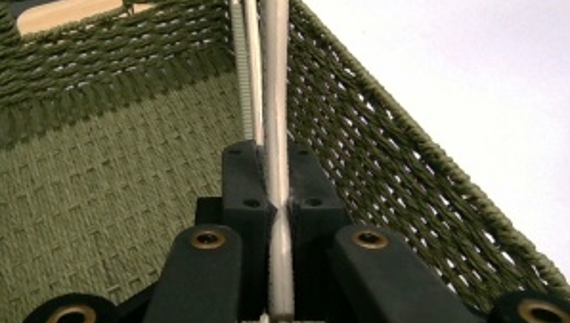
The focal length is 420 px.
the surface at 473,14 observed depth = 19.6 inches
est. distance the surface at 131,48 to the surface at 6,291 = 8.4 inches
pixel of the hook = not found
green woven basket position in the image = 73,197
